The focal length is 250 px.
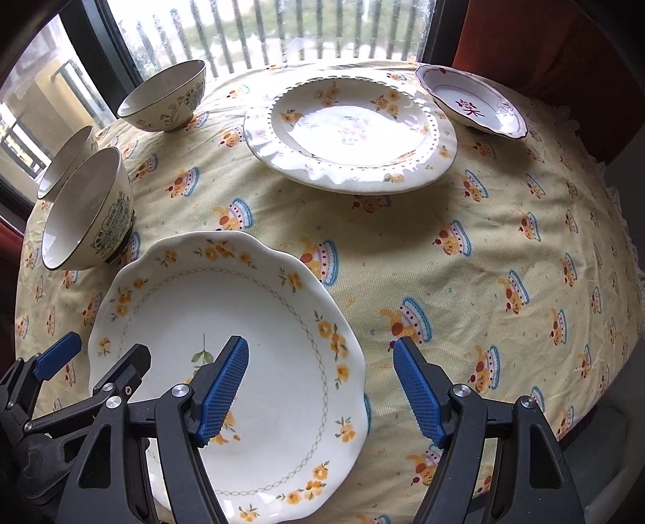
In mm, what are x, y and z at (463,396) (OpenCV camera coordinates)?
(49, 41, 68)

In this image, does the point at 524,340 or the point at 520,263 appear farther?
the point at 520,263

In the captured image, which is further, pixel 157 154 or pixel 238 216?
pixel 157 154

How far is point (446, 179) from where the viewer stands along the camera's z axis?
0.21 meters

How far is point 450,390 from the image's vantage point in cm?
7.2

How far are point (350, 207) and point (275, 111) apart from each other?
129 millimetres

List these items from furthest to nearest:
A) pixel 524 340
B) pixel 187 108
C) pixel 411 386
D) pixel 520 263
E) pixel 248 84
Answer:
pixel 248 84 → pixel 187 108 → pixel 520 263 → pixel 524 340 → pixel 411 386

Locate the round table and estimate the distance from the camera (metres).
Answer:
(443,262), 0.181 metres

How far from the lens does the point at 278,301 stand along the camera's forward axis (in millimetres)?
155

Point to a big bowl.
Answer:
(86,209)

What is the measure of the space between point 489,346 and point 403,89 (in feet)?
0.91

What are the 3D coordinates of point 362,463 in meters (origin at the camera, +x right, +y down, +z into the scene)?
(0.030, 0.134, 0.140)

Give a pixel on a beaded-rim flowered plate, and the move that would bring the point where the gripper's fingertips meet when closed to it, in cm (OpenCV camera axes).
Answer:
(350,132), offset (3.0, -18.3, 9.2)

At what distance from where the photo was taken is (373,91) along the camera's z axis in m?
0.23

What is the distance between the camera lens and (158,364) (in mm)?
156

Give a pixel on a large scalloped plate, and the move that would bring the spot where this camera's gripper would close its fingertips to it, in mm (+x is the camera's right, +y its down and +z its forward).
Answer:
(262, 322), offset (-40, -6, 33)

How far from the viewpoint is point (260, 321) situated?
16.3 cm

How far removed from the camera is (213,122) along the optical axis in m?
0.24

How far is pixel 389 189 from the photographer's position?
0.544 feet

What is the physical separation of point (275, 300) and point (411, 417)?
0.419 ft

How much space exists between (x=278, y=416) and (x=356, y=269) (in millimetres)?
119

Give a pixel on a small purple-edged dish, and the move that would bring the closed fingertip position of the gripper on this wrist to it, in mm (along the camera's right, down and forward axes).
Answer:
(471, 101), offset (227, -303, 124)
